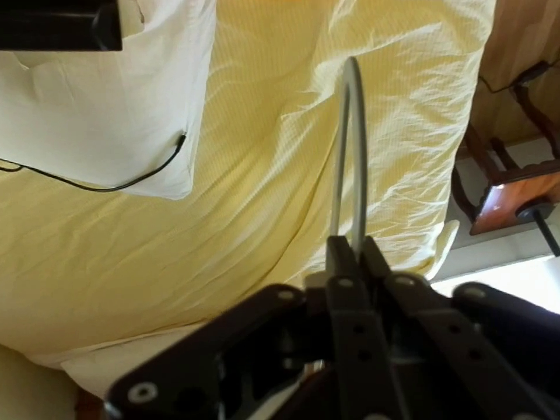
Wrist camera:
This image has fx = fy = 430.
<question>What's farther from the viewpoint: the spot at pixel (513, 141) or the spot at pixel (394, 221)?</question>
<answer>The spot at pixel (513, 141)</answer>
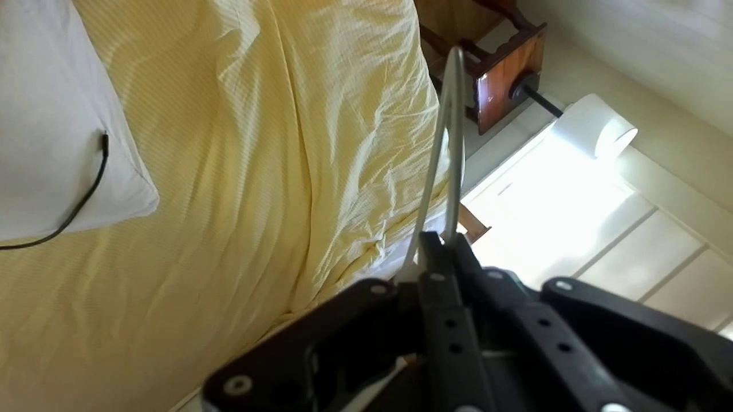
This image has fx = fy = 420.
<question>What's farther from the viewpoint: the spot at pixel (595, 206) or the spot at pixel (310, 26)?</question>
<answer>The spot at pixel (595, 206)</answer>
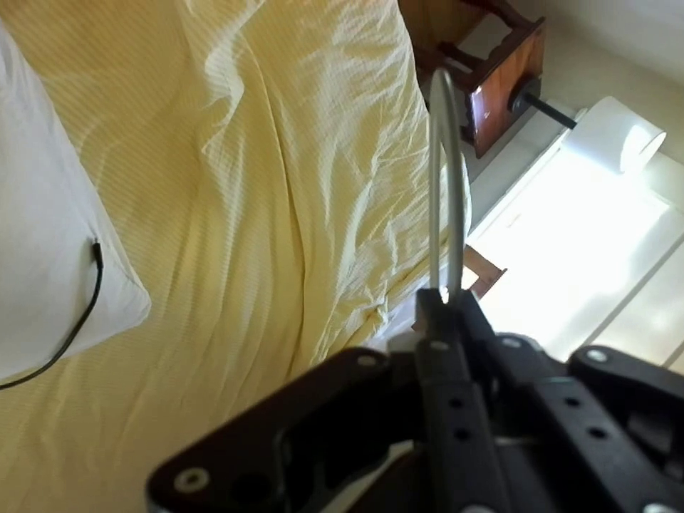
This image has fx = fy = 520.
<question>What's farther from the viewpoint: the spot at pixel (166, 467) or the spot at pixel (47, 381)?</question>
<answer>The spot at pixel (47, 381)</answer>
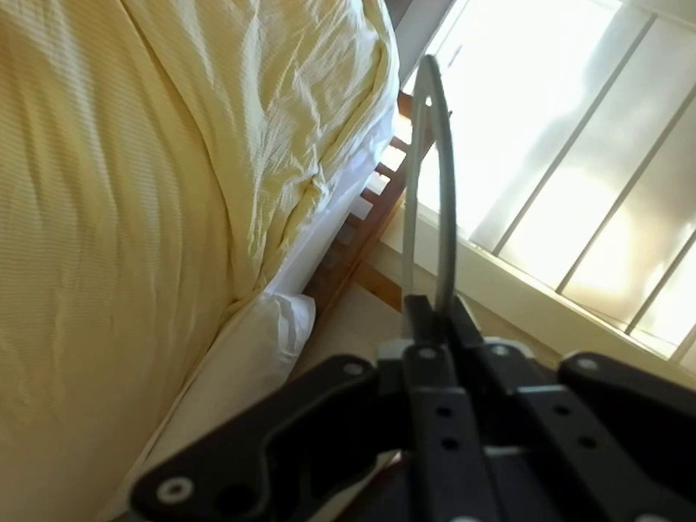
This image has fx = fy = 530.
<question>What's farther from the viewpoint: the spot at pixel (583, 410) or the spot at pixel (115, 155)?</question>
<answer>The spot at pixel (115, 155)</answer>
